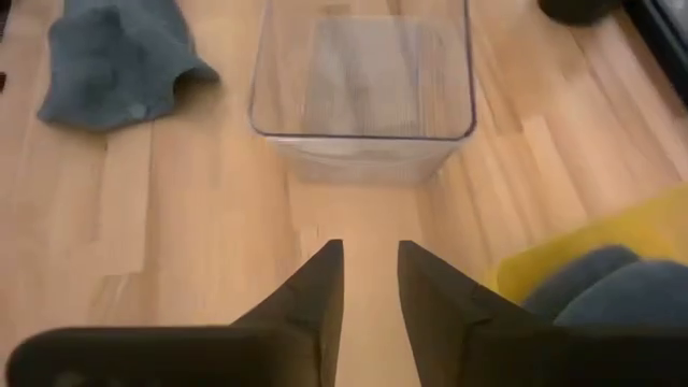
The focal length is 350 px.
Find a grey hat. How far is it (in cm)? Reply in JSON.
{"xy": [123, 54], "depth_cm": 34.9}
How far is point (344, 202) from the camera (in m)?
0.32
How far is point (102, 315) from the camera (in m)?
0.30
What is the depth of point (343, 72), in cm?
38.0
